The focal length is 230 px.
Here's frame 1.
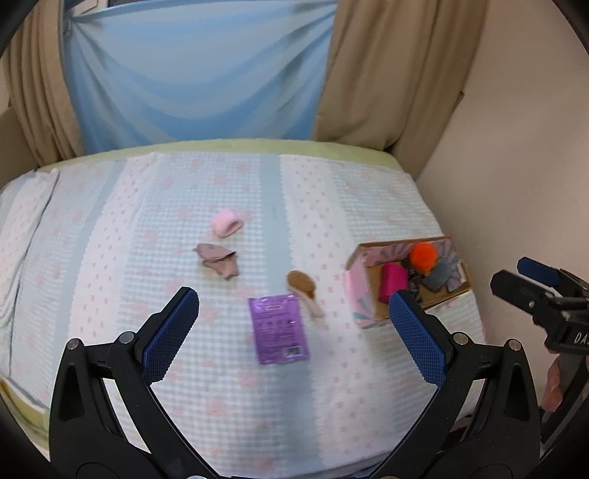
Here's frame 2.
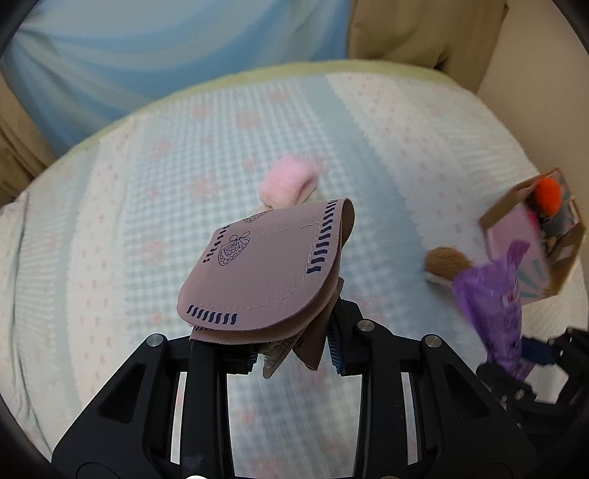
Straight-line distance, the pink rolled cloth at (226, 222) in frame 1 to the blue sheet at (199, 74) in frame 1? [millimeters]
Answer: 654 millimetres
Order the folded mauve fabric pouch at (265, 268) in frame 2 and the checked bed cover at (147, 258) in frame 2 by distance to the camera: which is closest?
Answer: the folded mauve fabric pouch
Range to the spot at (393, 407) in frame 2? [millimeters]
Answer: 43 millimetres
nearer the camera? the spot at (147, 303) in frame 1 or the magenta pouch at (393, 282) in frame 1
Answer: the spot at (147, 303) in frame 1
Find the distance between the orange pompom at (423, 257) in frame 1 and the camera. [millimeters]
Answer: 516 millimetres
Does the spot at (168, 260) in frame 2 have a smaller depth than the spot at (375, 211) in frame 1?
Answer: yes
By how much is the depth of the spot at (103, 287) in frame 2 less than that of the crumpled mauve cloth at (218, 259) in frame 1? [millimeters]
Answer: 279 millimetres
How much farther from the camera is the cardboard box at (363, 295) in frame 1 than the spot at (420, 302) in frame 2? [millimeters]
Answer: 230 millimetres
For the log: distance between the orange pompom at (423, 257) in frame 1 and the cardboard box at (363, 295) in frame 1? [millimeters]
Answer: 210 millimetres
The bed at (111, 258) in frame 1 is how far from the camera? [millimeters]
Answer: 446 millimetres
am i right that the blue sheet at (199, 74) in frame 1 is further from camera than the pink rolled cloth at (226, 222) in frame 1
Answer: yes
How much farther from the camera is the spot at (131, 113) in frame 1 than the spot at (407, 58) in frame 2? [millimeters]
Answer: 208 millimetres
